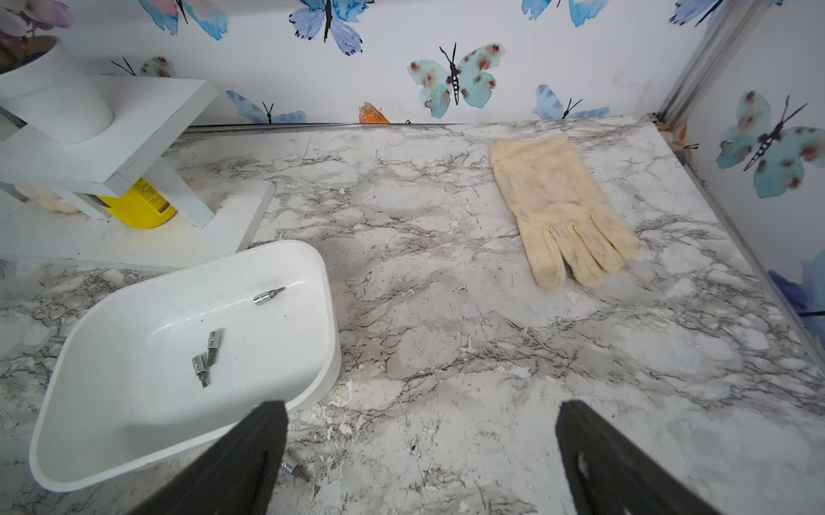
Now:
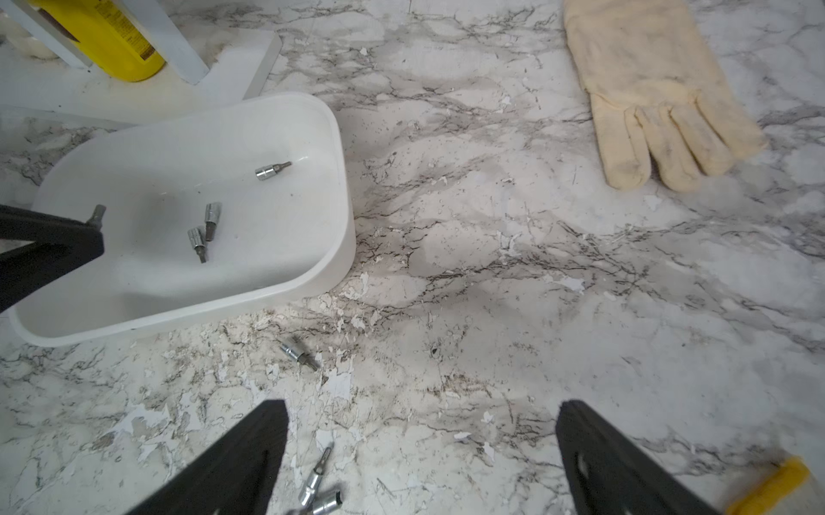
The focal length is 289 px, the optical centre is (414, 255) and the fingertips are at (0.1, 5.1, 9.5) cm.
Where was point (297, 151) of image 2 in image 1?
[289, 279]
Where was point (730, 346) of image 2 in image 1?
[647, 413]
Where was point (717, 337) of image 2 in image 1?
[637, 406]
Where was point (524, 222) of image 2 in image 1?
[477, 322]
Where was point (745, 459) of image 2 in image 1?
out of view
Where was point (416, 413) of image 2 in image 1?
[401, 512]
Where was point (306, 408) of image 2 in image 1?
out of view
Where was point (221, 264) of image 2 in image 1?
[220, 386]
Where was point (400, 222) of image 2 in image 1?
[377, 331]
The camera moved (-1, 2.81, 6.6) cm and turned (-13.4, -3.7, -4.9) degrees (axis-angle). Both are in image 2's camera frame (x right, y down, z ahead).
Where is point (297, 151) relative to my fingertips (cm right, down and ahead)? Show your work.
Match in image 1: (289, 279)
Lens distortion: small, but non-square pixels can throw off triangulation
Estimated depth ≈ 28.7 cm
Right of the camera ≈ -11.7 cm
Down from the camera ≈ -9.6 cm
Offset = (right, down, depth) − fingertips = (-11.7, -9.6, 28.7) − (0.1, 5.1, 9.5) = (-11.8, -14.7, 19.2) cm
If I closed now, would that point be between the fingertips? no
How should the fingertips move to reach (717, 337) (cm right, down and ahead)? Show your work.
Match in image 1: (637, 406)
Lens distortion: small
With the camera's turn undone = (637, 406) rotated by (13.4, 3.7, 4.9) degrees = (634, 351)
Disparity in x = 634 − 717 = -83 px
Pixels from centre = 634 − 414 = 220 px
Depth = (focal length × move right − pixels from centre × move ahead) / disparity = (289 × (-1) − 220 × 6.6) / (-83) = (-289 − 1452) / (-83) = -1741 / (-83) = 21.0 cm
Right of the camera ≈ 22.1 cm
Down from the camera ≈ 5.6 cm
Offset = (right, down, depth) − fingertips = (22.1, 5.6, 21.0) − (0.1, 5.1, 9.5) = (22.0, 0.5, 11.5) cm
If I closed now, would that point be between the fingertips? no
